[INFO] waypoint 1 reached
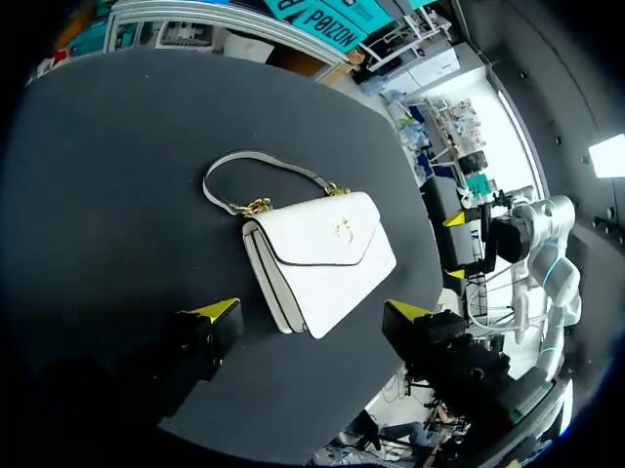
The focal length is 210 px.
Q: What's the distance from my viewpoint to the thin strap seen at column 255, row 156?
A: About 26.1 centimeters from the camera.
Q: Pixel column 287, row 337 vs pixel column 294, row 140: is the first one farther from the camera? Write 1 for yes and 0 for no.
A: 0
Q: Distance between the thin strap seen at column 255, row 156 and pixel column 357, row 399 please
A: They're about 42.6 centimeters apart.
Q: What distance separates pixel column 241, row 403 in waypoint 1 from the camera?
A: Somewhere near 16.5 centimeters.
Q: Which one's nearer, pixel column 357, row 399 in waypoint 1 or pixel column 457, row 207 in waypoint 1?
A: Pretty sure it's pixel column 357, row 399 in waypoint 1.
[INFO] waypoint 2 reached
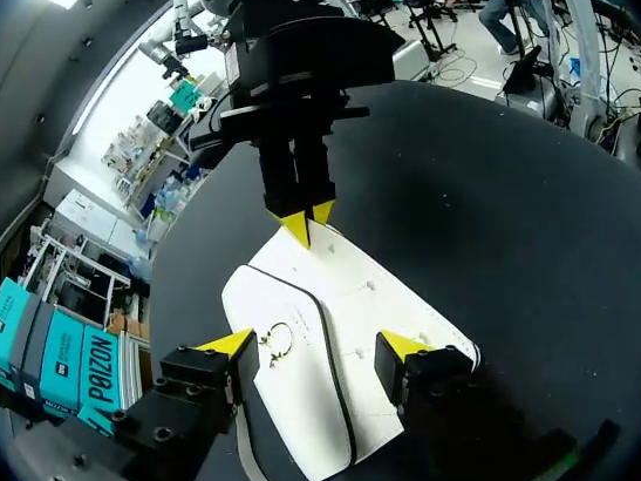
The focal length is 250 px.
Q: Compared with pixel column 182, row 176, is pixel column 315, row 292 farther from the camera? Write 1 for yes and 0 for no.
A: 0
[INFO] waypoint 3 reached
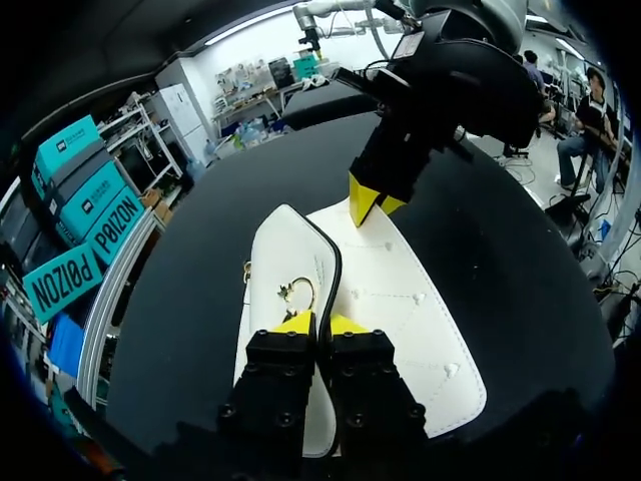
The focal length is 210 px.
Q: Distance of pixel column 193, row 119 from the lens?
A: It's about 326.8 centimeters away.
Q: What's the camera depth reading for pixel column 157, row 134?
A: Roughly 250.1 centimeters from the viewpoint.
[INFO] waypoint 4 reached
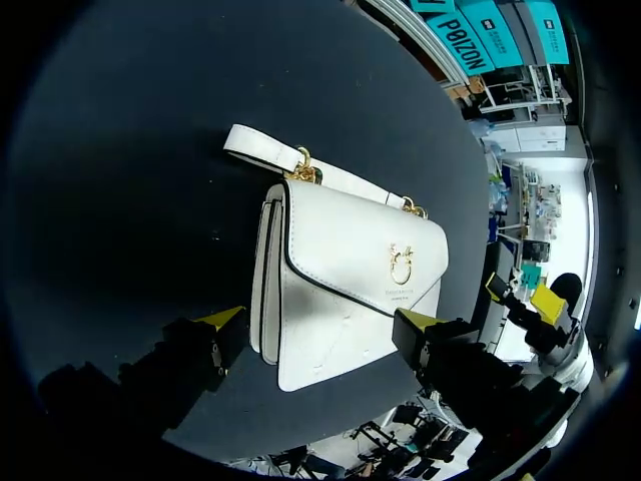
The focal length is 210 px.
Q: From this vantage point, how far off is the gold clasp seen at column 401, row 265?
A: Approximately 17.1 centimeters.
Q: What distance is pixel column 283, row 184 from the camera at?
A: I'd say 12.6 centimeters.
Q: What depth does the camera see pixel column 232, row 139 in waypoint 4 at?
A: Roughly 10.9 centimeters from the viewpoint.
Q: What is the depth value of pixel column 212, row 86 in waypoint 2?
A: It's roughly 332.9 centimeters from the lens.
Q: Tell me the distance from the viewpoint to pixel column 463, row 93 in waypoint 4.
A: 63.9 centimeters or so.
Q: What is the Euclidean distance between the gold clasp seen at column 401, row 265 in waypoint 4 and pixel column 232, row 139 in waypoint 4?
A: That's roughly 15.9 centimeters.
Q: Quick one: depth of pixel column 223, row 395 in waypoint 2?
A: Roughly 6.5 centimeters.
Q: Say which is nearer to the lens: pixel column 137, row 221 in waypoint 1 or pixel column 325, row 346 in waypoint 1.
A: Going with pixel column 137, row 221 in waypoint 1.
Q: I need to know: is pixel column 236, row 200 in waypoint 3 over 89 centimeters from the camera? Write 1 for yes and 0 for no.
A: 0
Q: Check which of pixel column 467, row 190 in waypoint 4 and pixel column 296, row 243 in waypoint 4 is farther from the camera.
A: Pixel column 467, row 190 in waypoint 4 is further away.
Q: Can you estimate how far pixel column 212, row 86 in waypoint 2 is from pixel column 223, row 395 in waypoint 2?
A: Close to 458.1 centimeters.
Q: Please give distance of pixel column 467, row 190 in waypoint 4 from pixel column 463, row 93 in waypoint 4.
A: That's roughly 69.2 centimeters.
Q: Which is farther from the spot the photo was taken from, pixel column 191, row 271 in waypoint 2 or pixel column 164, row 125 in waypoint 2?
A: My answer is pixel column 164, row 125 in waypoint 2.
